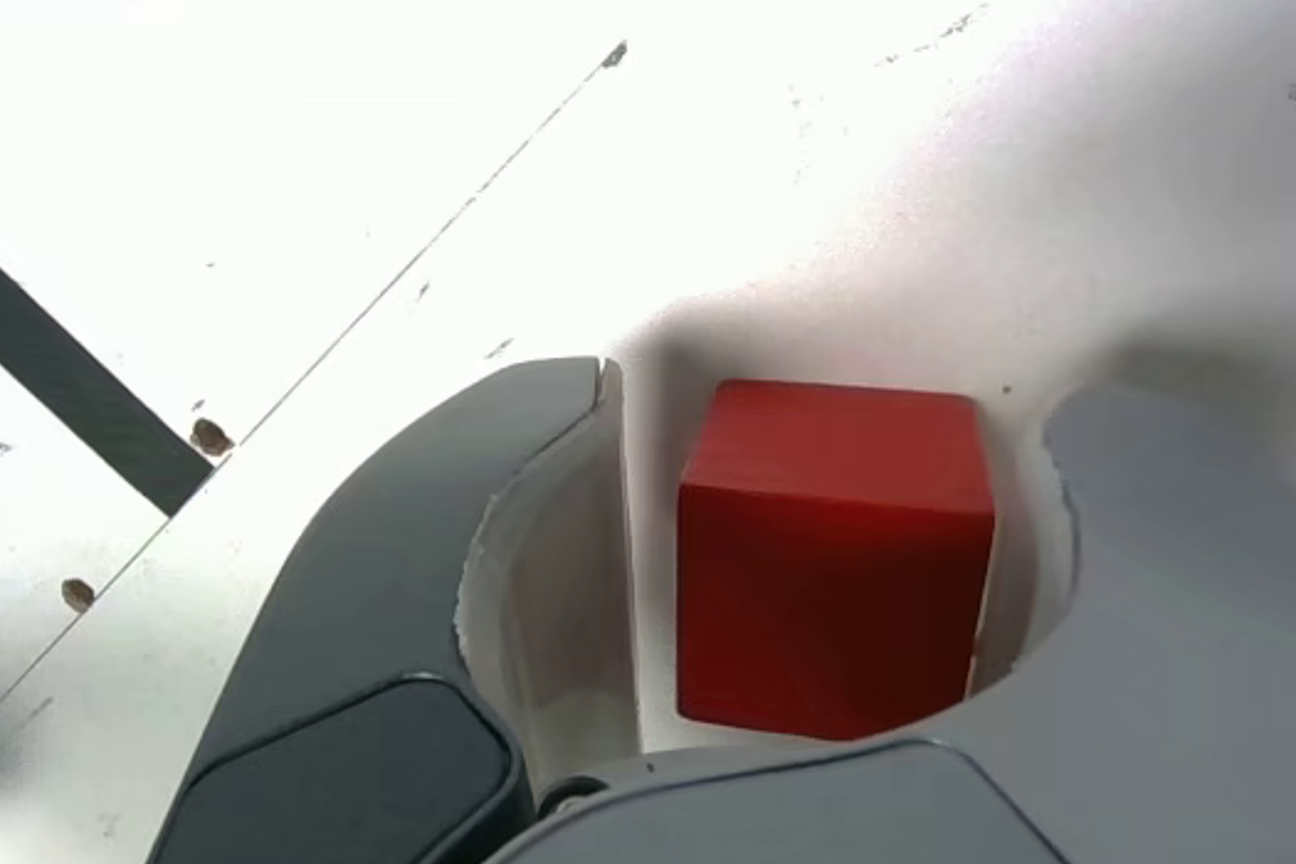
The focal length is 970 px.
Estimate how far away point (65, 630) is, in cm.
23.3
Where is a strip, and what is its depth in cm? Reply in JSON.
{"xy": [3, 307], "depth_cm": 19.3}
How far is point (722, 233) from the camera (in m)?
0.15
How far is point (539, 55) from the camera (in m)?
0.15
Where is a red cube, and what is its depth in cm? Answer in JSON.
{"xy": [835, 566], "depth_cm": 12.5}
